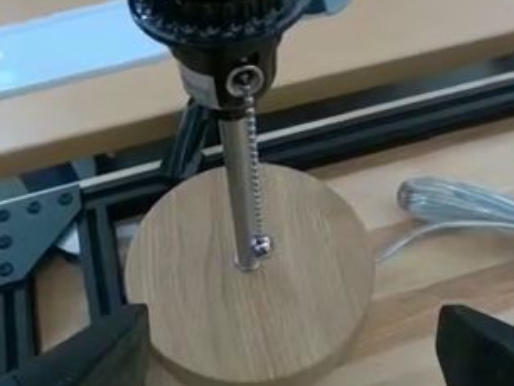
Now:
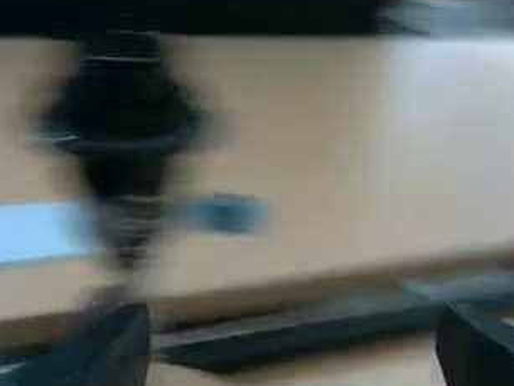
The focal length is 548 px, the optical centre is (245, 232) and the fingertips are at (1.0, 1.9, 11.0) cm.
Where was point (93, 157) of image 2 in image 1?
[188, 47]
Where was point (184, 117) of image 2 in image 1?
out of view
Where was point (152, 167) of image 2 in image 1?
[242, 48]
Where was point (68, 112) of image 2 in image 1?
[158, 3]
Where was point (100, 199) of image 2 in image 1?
[191, 72]
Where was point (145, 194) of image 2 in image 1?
[238, 67]
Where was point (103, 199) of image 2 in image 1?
[194, 73]
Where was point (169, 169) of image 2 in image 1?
[256, 46]
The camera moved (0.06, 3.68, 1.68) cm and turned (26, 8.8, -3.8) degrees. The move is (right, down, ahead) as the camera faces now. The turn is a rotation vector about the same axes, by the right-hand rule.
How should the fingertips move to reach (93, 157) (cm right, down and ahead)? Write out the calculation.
In image 1: (188, 47)
Lens distortion: small
Corrected for the turn = (188, 47) rotated by (-26, -8.8, 3.8) degrees = (108, 295)
Shift in y = 295 - 157 = 138 px
Pixels from centre = 295 - 232 = 63 px
Depth = (focal length × move down - pixels from centre × move ahead) / shift = (548 × 3.68 - 63 × 1.68) / 138 = (2016.64 - 105.84) / 138 = 1910.8 / 138 = 13.8 cm
Right of the camera = (x - centre x) × depth / focal length = (93 - 245) × 13.8 / 548 = -3.8 cm
Down from the camera = (y - centre y) × depth / focal length = (157 - 232) × 13.8 / 548 = -1.9 cm
Offset = (right, down, depth) - fingertips = (-3.8, -1.9, 13.8) - (1.0, 1.9, 11.0) = (-4.8, -3.8, 2.8) cm
Would the fingertips close on that exact spot? no
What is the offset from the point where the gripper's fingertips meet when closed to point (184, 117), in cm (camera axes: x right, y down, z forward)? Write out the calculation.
In image 1: out of view, so can't triangulate
Estimated depth ≈ 14.4 cm
Right of the camera = (x - centre x) × depth / focal length = (184 - 245) × 14.4 / 548 = -1.6 cm
Down from the camera = (y - centre y) × depth / focal length = (117 - 232) × 14.4 / 548 = -3.0 cm
Offset = (right, down, depth) - fingertips = (-1.6, -3.0, 14.4) - (1.0, 1.9, 11.0) = (-2.6, -4.9, 3.4) cm
Would the fingertips close on that exact spot? no
